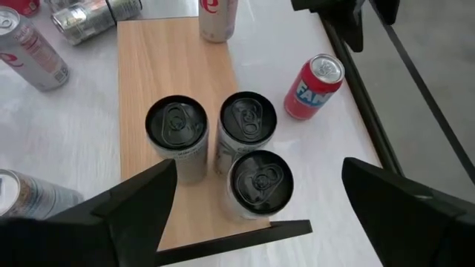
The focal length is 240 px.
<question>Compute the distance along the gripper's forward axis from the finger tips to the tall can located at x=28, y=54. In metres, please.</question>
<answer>0.267 m</answer>
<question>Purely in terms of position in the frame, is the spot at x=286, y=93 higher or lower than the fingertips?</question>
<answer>higher</answer>
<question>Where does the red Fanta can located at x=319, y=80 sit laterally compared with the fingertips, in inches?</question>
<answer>4.3 in to the right</answer>
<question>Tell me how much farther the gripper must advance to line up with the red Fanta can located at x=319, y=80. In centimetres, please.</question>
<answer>26.2 cm</answer>
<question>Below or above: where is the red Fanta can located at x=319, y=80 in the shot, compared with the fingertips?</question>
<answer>above</answer>
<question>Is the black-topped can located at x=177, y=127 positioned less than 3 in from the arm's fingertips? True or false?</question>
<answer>false</answer>
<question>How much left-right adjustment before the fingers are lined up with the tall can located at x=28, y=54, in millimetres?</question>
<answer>314 mm to the left</answer>
